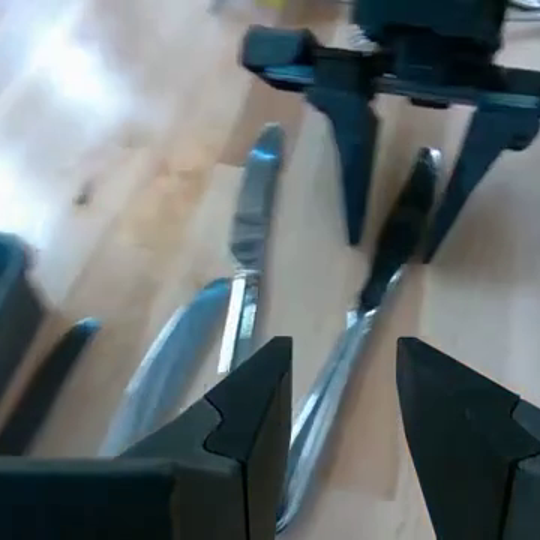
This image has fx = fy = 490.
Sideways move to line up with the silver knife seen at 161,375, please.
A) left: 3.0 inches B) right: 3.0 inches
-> A) left: 3.0 inches
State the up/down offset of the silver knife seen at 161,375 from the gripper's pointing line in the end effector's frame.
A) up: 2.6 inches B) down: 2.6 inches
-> B) down: 2.6 inches
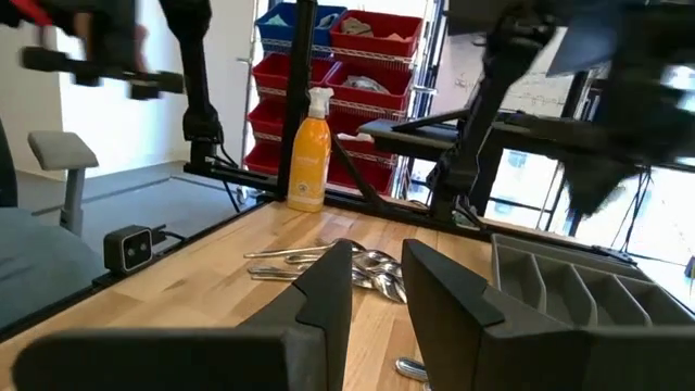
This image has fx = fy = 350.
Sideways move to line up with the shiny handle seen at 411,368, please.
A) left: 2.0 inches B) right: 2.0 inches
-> B) right: 2.0 inches
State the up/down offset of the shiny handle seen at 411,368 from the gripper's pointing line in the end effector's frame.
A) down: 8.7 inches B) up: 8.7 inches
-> A) down: 8.7 inches
